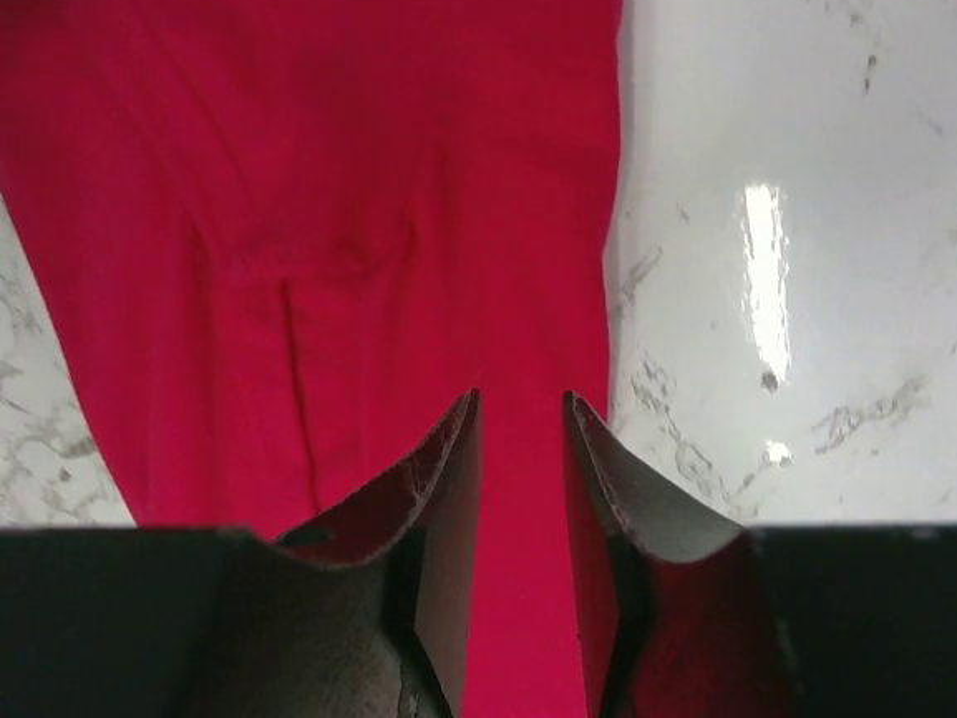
The lateral move that lines the hand up with the red cloth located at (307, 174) is 2.6 in left.
